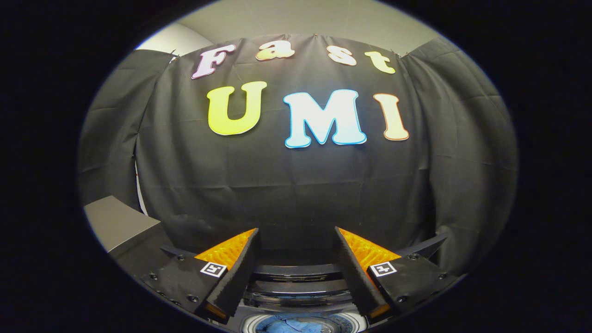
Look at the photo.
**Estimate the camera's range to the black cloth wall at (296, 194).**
About 63.6 cm

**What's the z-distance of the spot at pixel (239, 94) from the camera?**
About 60.8 cm

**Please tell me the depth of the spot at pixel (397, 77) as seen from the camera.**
About 58.5 cm

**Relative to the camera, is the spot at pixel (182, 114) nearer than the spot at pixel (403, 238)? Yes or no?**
Yes

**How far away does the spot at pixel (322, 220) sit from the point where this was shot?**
About 64.4 cm

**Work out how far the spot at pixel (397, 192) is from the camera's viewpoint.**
About 62.6 cm

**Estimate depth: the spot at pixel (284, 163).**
About 62.9 cm

